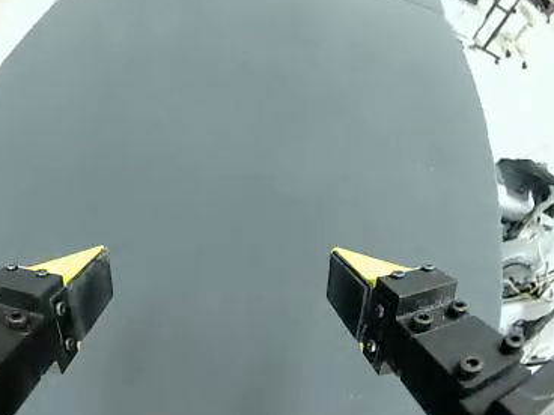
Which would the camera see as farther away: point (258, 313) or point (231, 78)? My answer is point (231, 78).
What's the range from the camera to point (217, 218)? I'd estimate 28.1cm.
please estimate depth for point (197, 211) Somewhere near 27.9cm.
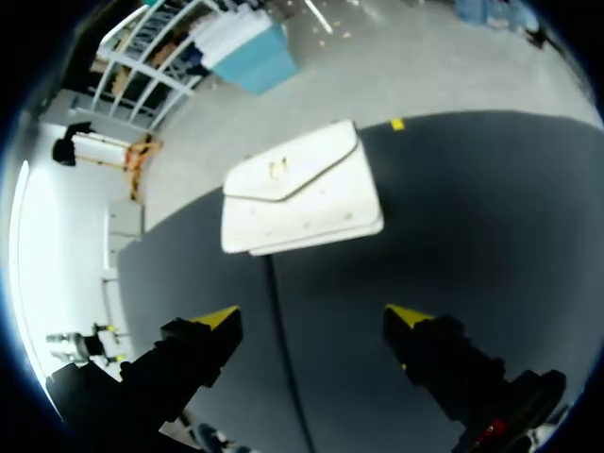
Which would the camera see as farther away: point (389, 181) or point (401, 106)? My answer is point (401, 106).
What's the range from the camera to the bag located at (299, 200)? I'd estimate 20.9cm.
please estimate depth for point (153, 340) Somewhere near 49.2cm.
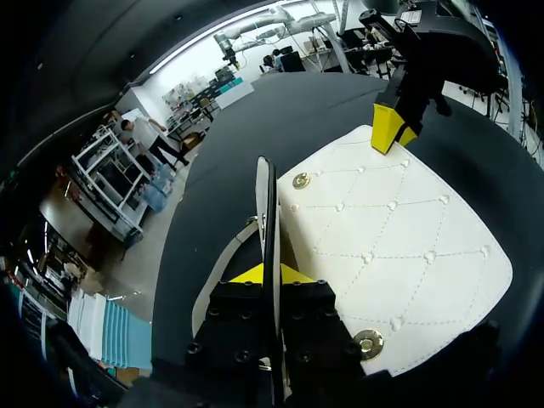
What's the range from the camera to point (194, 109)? I'd estimate 441.7cm.
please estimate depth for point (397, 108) Somewhere near 10.5cm.
